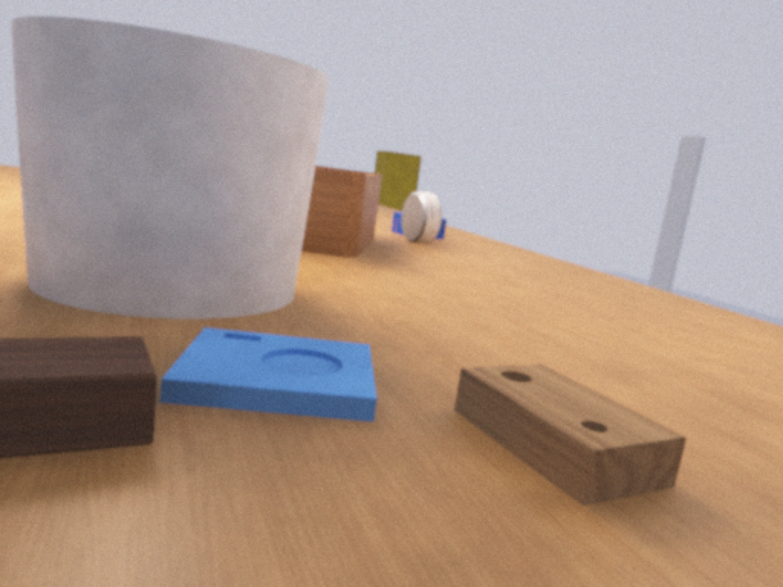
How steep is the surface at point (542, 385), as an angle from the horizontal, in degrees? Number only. 0
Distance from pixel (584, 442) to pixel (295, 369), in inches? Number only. 6.0
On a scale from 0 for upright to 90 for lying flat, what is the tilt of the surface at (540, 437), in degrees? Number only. 0
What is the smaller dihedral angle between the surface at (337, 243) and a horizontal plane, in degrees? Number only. 90
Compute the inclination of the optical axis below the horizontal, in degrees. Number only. 12
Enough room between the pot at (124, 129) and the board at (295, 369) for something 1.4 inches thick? yes
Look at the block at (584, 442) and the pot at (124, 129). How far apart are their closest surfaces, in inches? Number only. 7.5
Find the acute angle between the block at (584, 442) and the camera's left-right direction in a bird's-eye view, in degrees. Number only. 63
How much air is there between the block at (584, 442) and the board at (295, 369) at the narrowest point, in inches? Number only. 1.7
